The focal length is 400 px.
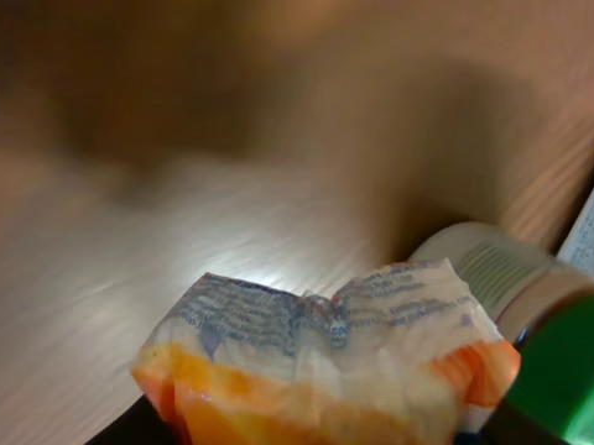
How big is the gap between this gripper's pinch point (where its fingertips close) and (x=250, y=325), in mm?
32

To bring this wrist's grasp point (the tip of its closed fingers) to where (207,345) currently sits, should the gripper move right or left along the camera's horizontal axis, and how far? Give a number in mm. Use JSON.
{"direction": "left", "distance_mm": 17}

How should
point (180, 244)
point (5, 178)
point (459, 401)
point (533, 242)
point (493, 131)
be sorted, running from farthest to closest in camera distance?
point (533, 242) → point (493, 131) → point (180, 244) → point (5, 178) → point (459, 401)

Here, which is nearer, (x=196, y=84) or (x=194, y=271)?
(x=196, y=84)

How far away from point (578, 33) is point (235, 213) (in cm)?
17.1

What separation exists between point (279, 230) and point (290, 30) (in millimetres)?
70

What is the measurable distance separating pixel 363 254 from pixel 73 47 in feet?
0.411

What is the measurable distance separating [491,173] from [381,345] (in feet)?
0.486

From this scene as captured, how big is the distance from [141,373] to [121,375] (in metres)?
0.103

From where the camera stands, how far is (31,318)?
132mm

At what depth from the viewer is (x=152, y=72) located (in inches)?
4.68

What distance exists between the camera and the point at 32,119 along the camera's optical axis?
0.369 ft

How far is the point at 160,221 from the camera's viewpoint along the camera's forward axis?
0.136m

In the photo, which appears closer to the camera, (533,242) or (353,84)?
(353,84)

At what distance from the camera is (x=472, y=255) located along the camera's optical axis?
16.0cm

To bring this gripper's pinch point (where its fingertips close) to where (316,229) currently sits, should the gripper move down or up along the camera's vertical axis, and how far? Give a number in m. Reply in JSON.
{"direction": "up", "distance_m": 0.032}

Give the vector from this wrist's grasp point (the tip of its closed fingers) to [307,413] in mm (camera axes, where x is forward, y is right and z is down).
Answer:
(-37, -1, -7)

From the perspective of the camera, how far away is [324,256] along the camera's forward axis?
0.165 metres

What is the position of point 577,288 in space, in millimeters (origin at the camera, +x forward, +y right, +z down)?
(133, 96, 23)

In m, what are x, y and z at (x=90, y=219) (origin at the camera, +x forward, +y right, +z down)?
(0.128, -0.065, -0.001)

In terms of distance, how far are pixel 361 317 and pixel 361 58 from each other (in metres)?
0.103

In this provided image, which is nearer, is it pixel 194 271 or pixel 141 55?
pixel 141 55

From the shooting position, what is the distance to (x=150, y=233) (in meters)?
0.136

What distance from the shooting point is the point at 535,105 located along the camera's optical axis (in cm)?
17.9

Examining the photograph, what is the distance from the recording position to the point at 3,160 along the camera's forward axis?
0.113 m

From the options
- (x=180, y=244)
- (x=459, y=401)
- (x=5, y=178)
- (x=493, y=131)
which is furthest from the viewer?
(x=493, y=131)

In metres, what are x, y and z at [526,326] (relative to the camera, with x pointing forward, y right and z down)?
(0.131, 0.076, 0.035)
